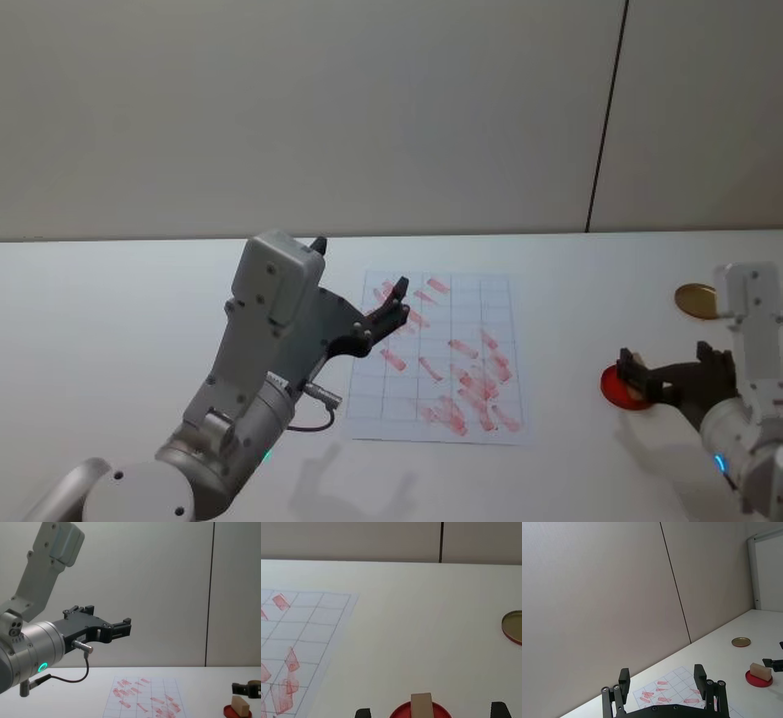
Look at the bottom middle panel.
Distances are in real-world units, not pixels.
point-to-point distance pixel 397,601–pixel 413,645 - 8 cm.
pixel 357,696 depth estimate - 31 cm.
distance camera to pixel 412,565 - 48 cm.
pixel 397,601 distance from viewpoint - 41 cm.
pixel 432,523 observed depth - 47 cm.
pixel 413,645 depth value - 36 cm.
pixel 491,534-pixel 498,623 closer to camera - Pixel 498,623.
